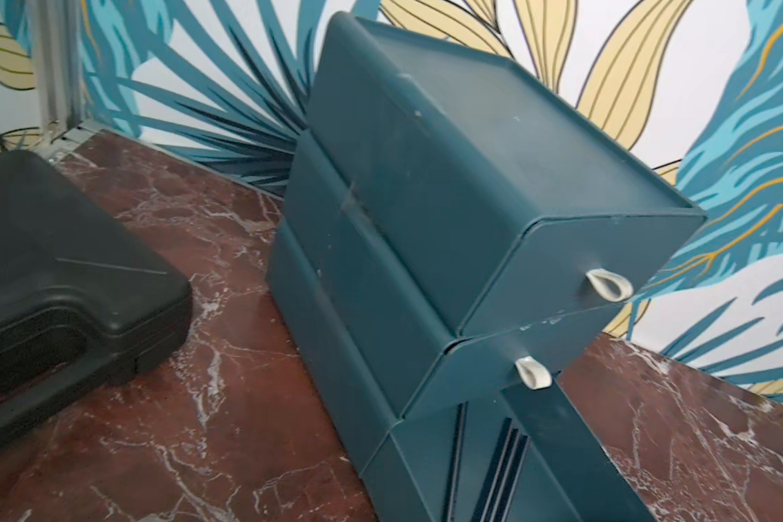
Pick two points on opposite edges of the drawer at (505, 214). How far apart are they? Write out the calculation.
Actual span ≈ 23.1 cm
Edge pixels: (320, 67), (612, 299)
Span in the image = √((612 − 320)² + (299 − 67)²) = 373 px
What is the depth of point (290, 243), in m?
0.384
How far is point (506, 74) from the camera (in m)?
0.360
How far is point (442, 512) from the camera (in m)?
0.352
